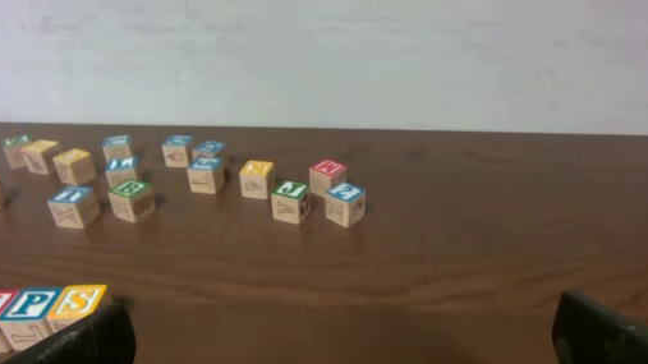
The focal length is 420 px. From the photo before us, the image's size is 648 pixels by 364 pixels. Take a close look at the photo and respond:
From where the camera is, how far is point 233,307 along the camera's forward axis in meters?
0.323

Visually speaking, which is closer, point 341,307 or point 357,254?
point 341,307

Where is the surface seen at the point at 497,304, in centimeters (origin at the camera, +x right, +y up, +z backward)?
(13.7, -9.6, -32.0)

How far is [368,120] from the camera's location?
24.51 inches

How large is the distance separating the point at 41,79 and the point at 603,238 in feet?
2.466

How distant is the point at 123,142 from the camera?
1.678 ft

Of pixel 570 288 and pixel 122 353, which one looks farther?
pixel 570 288

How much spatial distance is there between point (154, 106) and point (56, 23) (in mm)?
162

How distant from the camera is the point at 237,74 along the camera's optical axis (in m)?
0.598

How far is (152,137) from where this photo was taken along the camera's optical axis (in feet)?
1.963

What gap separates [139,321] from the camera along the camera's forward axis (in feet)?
1.022

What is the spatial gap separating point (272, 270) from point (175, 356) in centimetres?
10.4

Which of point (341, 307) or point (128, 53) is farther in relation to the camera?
point (128, 53)

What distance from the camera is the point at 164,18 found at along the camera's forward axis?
0.566m

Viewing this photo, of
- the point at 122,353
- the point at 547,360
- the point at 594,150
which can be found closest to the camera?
the point at 122,353

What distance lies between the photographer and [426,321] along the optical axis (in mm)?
307

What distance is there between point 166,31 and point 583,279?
0.572 meters

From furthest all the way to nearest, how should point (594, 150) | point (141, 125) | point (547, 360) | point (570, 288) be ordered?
point (141, 125) > point (594, 150) > point (570, 288) > point (547, 360)

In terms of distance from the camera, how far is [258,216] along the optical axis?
42.8 centimetres

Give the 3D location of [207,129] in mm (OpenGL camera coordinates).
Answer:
(-173, 78, -623)

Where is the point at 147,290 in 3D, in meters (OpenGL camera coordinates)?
(-0.143, -0.088, -0.339)

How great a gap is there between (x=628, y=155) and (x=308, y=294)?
0.490 metres

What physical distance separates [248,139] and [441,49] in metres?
0.295
